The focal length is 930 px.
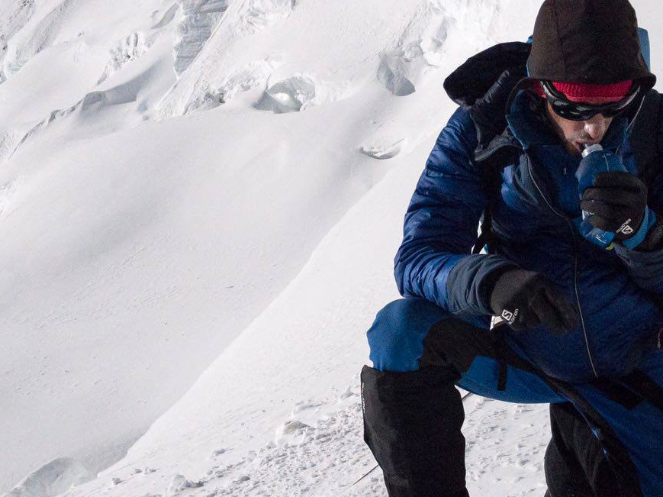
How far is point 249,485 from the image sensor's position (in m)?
3.41

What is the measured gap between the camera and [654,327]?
195 centimetres

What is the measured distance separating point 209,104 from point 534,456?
492 inches

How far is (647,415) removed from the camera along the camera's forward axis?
74.5 inches

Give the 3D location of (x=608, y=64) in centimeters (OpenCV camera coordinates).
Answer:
(52, -35, 175)

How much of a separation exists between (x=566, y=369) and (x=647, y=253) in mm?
319

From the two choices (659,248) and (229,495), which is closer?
(659,248)

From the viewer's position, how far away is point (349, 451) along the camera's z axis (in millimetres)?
3422

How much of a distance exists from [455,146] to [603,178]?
1.38ft

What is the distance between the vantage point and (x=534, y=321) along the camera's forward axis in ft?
5.61

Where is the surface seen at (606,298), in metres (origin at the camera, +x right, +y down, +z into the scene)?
(0.57, 0.11, 1.93)

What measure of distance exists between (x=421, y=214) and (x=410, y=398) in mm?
419

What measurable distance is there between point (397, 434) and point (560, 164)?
645 mm

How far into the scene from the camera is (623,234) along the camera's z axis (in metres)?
1.71

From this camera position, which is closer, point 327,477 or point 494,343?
point 494,343

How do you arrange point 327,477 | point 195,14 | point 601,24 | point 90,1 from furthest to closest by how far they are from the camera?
point 90,1 > point 195,14 > point 327,477 > point 601,24

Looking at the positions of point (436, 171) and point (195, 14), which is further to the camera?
point (195, 14)

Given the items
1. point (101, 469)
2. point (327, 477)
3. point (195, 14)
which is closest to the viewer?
point (327, 477)

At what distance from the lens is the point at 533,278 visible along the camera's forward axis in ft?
5.45

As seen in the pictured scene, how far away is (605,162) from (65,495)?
3.55m

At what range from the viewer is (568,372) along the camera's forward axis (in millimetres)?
1935

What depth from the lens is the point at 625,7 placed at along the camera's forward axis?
5.77 ft

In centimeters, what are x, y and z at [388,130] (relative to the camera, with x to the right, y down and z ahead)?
(74, -151, 1193)
